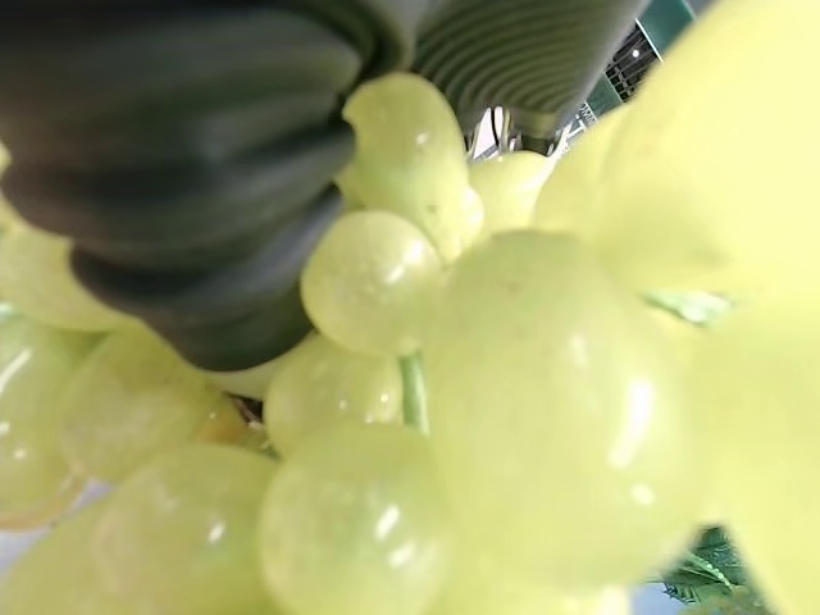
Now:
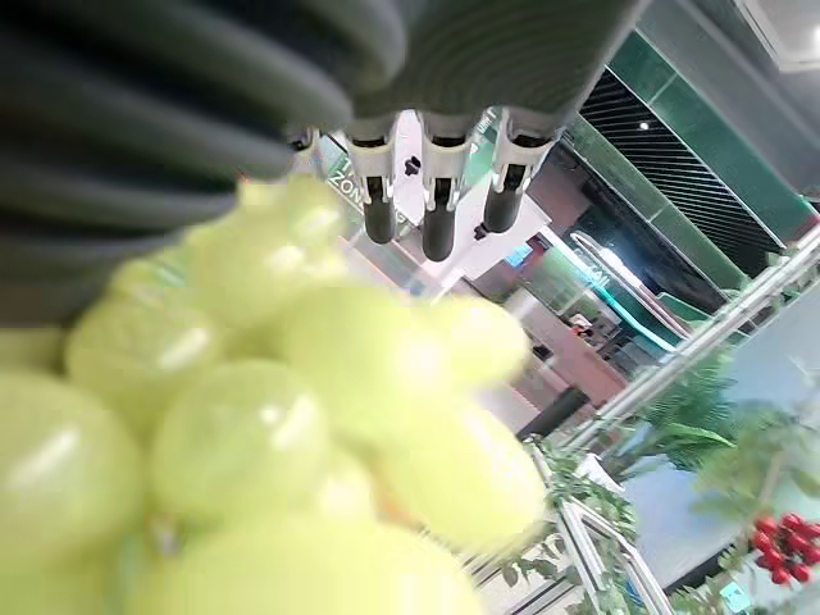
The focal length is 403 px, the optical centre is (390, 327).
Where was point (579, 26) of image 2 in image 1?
on the gripper
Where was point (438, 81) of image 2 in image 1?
moved
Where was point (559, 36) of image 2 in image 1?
on the gripper
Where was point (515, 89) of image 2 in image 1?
on the gripper
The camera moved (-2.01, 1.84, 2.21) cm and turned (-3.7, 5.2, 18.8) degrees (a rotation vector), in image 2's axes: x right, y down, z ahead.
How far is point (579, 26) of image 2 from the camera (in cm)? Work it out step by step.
In image 1: it moves with the camera, so can't triangulate
Estimated depth ≈ 6.8 cm
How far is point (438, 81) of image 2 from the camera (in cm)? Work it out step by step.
In image 1: it moved, so can't triangulate
Estimated depth ≈ 7.5 cm
